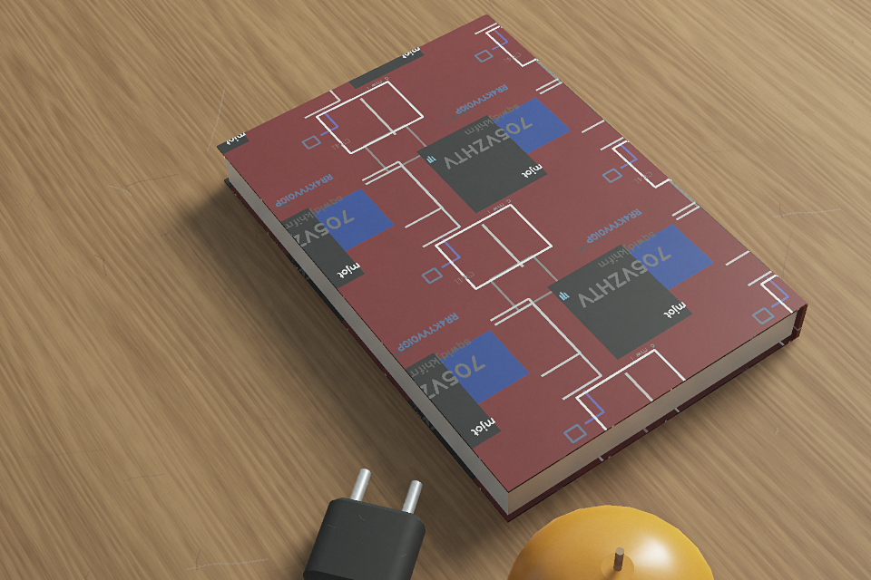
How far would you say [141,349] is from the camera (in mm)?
555

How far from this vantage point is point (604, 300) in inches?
21.10

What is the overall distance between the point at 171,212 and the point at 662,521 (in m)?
0.26

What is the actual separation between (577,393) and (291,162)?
0.525 feet

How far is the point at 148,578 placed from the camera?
0.49 meters

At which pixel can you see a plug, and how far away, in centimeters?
(366, 538), 48.3 centimeters

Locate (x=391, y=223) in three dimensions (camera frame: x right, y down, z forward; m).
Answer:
(-0.017, -0.026, 0.563)

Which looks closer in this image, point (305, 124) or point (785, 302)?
point (785, 302)

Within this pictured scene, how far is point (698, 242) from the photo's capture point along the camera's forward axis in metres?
0.55

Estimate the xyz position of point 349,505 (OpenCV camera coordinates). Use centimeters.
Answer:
(-2.9, 7.4, 49.1)

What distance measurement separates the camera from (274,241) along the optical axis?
0.59 m

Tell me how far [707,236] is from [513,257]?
0.08 meters

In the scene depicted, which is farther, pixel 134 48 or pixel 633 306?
pixel 134 48

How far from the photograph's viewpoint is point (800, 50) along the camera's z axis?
0.65m

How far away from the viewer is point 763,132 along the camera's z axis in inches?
24.31

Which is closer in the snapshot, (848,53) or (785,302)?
(785,302)

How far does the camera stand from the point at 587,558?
425 mm

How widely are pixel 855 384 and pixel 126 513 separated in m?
0.27
